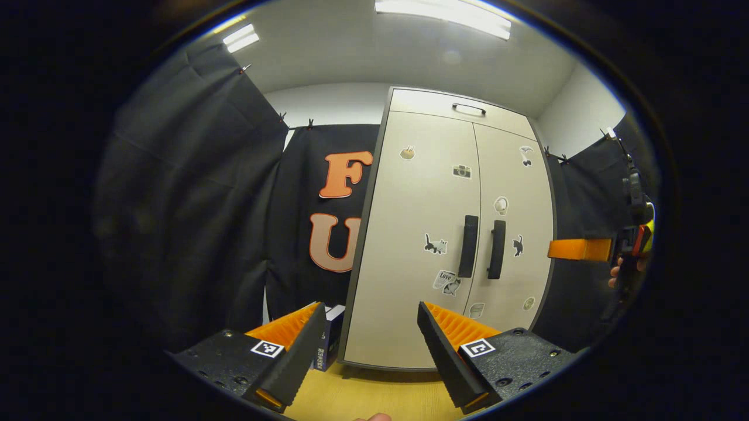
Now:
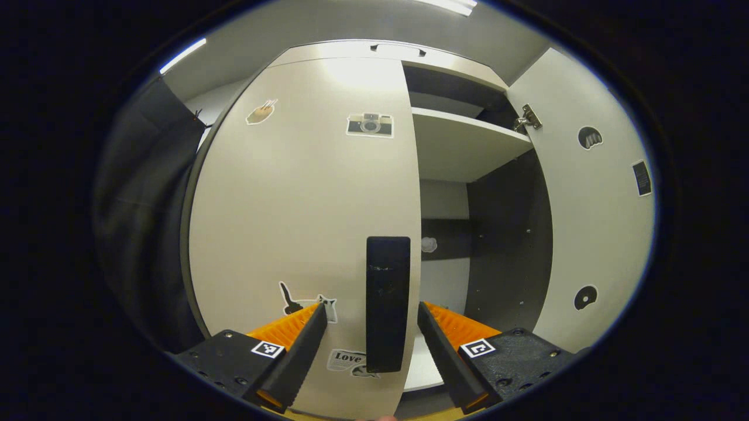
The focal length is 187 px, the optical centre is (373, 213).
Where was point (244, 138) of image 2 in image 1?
[402, 167]
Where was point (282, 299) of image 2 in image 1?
[422, 242]
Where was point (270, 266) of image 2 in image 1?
[420, 227]
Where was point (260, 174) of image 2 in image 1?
[416, 187]
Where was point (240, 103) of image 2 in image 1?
[387, 140]
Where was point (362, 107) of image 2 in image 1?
[459, 162]
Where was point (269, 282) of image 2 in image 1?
[418, 234]
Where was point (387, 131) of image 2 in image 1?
[469, 176]
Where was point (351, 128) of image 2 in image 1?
[455, 173]
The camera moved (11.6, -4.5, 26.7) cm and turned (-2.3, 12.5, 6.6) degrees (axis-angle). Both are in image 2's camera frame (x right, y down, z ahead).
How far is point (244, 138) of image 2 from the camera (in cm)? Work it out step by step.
Same point in image 1: (402, 167)
Lens distortion: too large to triangulate
Depth: about 17.1 cm
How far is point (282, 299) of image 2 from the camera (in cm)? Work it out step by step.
Same point in image 1: (422, 242)
Lens distortion: too large to triangulate
Depth: about 14.7 cm
